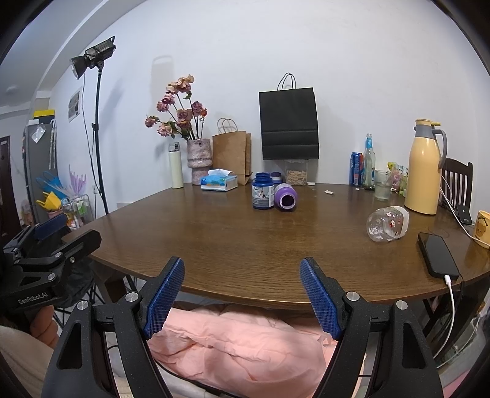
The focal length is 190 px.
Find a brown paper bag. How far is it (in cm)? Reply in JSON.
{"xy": [232, 148], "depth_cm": 88.1}
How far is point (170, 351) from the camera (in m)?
0.221
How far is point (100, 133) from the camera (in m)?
1.197
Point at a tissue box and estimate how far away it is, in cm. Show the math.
Pixel: (210, 183)
Opposite edges: (200, 183), (237, 183)
Size in the image = 237 - 200 = 37 px
True size ≈ 16.0 cm
Depth = focal length · true size / size in the image = 190 · 16.0 / 37 = 82.2 cm
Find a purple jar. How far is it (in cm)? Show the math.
Pixel: (284, 197)
Opposite edges: (286, 183), (286, 210)
Size in the image = 210 - 183 = 27 px
True size ≈ 7.5 cm
Depth = focal length · true size / size in the image = 190 · 7.5 / 27 = 52.8 cm
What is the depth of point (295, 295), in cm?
20.5
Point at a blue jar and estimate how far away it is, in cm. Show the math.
Pixel: (262, 185)
Opposite edges: (262, 172), (263, 208)
Size in the image = √((263 - 262)² + (208 - 172)²) = 36 px
True size ≈ 10.0 cm
Depth = focal length · true size / size in the image = 190 · 10.0 / 36 = 52.8 cm
